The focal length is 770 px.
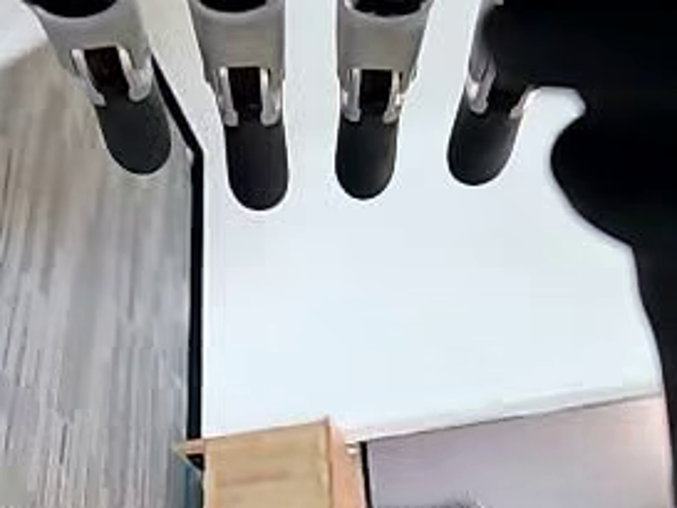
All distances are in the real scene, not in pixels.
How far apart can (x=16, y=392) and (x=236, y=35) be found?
124.9 centimetres

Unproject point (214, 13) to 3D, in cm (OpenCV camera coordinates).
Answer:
(-2.0, -3.8, 13.2)

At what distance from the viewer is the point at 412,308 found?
85.73 inches

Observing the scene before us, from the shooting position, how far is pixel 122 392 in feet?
5.36

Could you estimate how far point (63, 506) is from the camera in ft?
4.29

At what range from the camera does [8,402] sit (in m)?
1.22

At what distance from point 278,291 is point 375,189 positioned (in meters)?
2.10

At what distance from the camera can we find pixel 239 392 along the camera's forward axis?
6.944ft

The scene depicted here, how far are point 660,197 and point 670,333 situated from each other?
1.7 cm

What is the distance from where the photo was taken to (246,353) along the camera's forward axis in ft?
7.14

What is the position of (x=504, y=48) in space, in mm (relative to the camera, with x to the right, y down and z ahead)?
(15, -18, 72)

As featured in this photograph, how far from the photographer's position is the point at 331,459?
1737 millimetres

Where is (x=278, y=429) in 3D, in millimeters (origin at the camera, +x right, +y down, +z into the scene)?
(-140, 419, 1806)

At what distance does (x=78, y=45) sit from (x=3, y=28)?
0.67 m

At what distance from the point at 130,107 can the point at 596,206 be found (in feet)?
0.34

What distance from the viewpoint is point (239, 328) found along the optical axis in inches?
87.61

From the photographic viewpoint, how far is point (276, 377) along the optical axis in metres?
2.12

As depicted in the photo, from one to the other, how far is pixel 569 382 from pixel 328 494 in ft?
2.39
